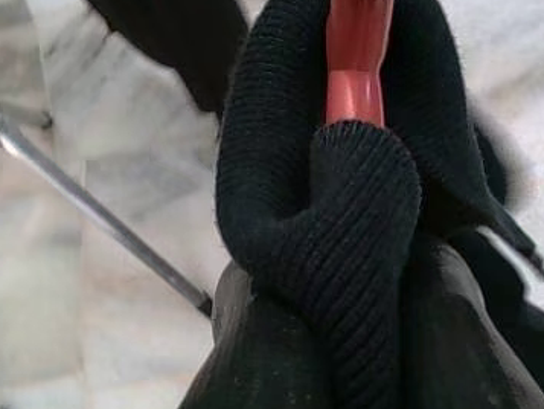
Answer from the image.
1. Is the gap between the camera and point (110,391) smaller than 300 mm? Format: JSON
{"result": false}
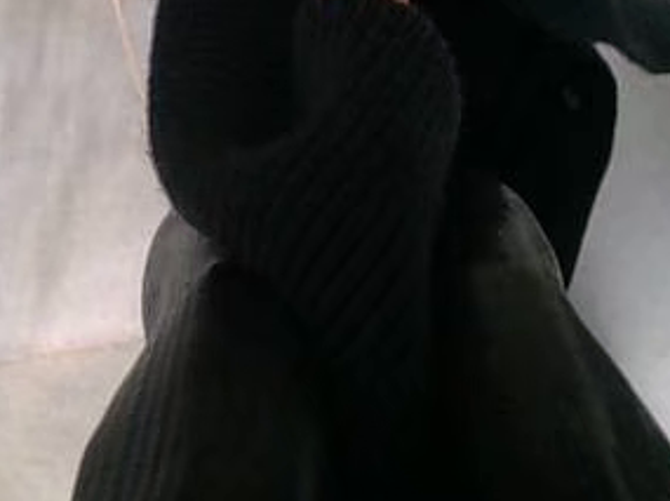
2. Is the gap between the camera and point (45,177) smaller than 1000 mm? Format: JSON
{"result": true}
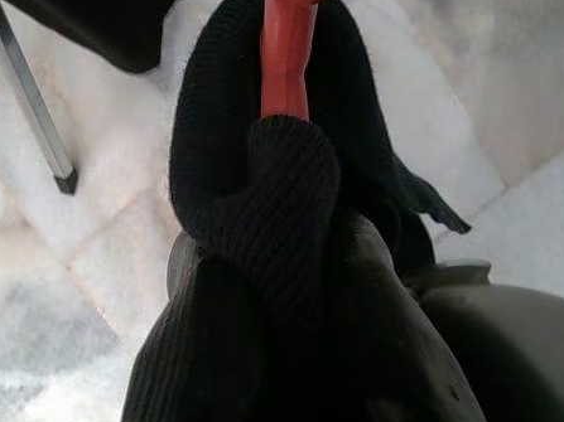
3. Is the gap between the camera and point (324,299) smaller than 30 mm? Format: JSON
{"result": false}
